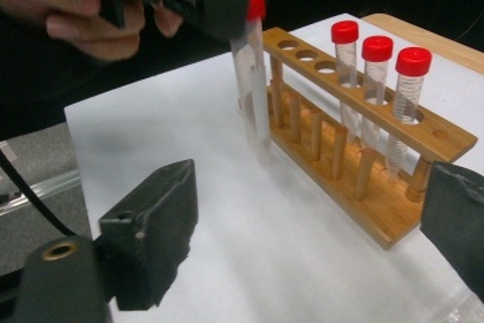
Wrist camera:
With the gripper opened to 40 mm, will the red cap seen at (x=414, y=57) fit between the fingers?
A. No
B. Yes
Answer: B.
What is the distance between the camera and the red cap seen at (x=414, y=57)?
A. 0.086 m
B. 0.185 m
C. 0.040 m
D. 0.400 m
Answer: B.
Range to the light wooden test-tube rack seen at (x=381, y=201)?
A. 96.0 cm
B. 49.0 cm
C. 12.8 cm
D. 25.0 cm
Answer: D.
